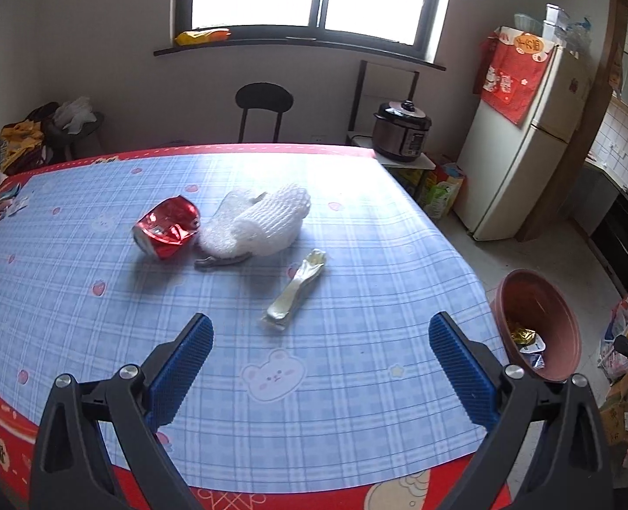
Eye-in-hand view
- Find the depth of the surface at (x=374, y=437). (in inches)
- 9.0 inches
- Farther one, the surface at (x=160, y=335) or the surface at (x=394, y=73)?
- the surface at (x=394, y=73)
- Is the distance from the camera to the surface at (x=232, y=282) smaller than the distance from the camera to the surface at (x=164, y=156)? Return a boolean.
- true
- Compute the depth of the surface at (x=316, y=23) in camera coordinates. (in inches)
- 40.2 inches
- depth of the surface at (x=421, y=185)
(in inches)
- 55.3 inches
